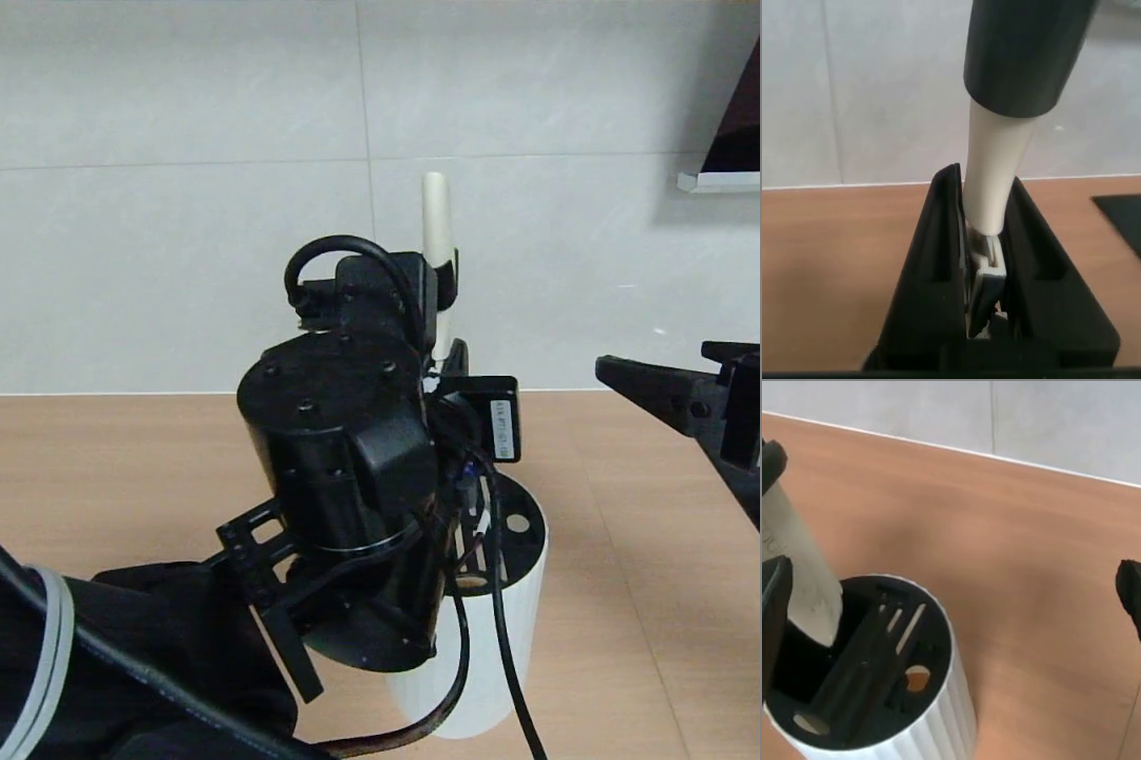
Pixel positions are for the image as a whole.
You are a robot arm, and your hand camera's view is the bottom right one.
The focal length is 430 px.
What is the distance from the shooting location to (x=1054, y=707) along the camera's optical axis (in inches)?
18.78

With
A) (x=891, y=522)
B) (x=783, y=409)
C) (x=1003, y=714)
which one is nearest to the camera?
(x=1003, y=714)

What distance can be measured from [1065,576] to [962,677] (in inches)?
11.81

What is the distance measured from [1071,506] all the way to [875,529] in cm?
30.6

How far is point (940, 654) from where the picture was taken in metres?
0.307

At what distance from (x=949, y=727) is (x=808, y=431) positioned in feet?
2.534

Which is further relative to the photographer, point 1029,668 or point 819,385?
point 819,385

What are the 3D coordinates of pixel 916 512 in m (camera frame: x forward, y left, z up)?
(0.704, 0.059, 0.094)

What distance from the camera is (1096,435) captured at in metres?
0.668

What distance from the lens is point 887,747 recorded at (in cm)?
27.3

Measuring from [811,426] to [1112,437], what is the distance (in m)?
0.607

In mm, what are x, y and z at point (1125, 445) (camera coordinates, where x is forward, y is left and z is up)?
(659, -254, 185)

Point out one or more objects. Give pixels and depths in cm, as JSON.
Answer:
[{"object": "white ribbed cylindrical holder", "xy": [901, 728], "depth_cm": 27.5}]

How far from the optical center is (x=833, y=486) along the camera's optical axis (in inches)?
30.41

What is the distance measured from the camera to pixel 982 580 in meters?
0.599

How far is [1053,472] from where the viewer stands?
73.6 cm

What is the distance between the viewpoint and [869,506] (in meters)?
0.726

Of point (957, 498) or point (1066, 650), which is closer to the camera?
point (1066, 650)
